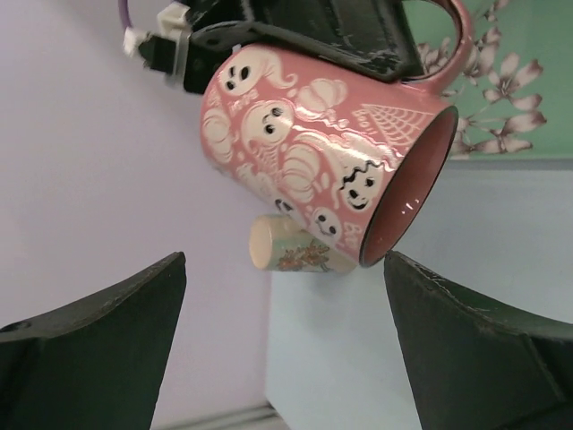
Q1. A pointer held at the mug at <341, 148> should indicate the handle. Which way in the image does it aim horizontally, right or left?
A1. right

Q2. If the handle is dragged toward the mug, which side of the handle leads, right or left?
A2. left

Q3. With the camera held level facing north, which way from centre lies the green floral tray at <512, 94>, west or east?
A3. east

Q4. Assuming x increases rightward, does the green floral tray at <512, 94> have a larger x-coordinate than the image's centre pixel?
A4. yes

